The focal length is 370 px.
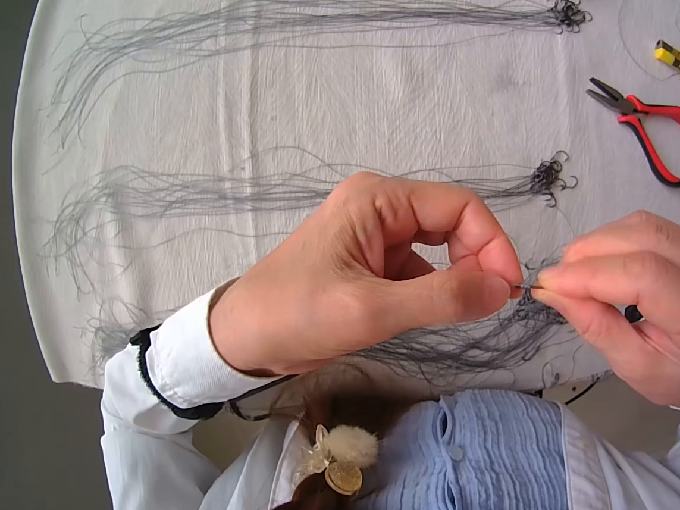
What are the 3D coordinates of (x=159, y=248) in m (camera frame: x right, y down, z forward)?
(-0.150, -0.003, 0.274)

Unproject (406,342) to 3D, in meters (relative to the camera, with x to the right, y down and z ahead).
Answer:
(0.047, 0.065, 0.262)

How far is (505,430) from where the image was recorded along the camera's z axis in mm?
192

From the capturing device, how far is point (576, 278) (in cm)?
10.2

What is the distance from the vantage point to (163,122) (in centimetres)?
25.4

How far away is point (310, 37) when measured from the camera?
0.229 metres

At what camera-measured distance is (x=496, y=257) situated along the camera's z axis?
125 mm

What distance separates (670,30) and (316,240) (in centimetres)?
35.7

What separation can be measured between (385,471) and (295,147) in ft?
0.701

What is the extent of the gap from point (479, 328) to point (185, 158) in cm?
25.7

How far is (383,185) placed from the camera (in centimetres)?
12.8

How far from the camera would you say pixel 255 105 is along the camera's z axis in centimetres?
24.3

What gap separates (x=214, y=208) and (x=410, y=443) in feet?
0.685

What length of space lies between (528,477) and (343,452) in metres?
0.101

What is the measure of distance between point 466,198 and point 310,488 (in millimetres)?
154

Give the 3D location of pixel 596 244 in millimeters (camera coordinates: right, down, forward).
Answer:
(87, -3, 103)

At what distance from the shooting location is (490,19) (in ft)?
0.682

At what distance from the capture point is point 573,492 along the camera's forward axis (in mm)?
135
